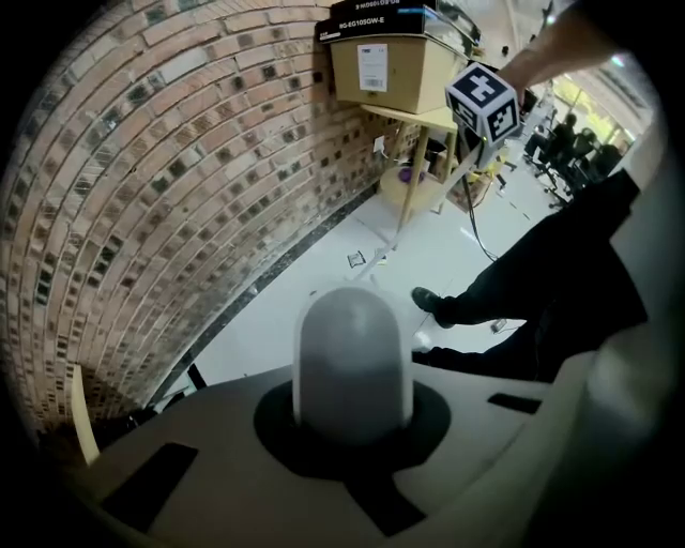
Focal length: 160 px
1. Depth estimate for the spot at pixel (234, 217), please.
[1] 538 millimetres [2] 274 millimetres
[1]
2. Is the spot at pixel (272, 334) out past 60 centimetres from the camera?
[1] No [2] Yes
[2]
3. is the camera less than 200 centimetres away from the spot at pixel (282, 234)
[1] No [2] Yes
[2]
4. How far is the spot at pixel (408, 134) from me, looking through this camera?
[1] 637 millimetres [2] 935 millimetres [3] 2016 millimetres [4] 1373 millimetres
[2]
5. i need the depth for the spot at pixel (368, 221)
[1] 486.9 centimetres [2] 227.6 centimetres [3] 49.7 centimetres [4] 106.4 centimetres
[4]
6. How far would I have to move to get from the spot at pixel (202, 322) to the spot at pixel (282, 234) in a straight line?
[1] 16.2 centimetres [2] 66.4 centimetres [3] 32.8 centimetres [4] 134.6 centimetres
[2]
